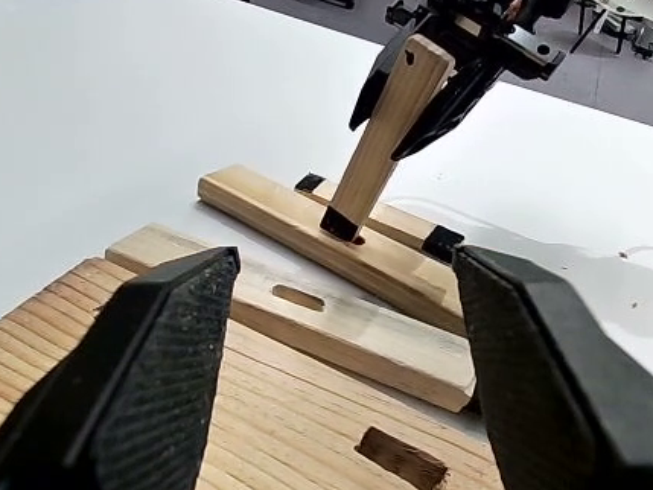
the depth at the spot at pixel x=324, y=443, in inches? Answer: approximately 7.6 in
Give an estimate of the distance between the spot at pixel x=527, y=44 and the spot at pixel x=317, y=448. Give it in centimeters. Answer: approximately 21.6 cm
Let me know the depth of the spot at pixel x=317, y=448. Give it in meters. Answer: approximately 0.190 m
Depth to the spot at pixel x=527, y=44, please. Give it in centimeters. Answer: approximately 23.0 cm
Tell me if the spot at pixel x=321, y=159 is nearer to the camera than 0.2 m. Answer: no
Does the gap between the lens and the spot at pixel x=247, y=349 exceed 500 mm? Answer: no
